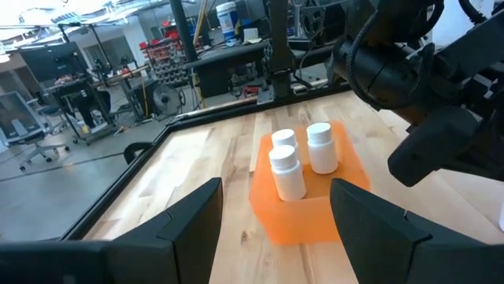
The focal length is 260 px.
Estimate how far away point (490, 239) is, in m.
0.250
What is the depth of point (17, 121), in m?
3.615
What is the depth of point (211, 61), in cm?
106.7
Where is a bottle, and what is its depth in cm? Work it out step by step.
Position in the image: (323, 153)
Edges: (309, 150), (334, 146)
Size in pixels = √((334 - 309)² + (150 - 146)²) = 25 px
Real size ≈ 3.5 cm
Distance from the camera = focal length × real size / size in pixels = 260 × 3.5 / 25 = 36.4 cm
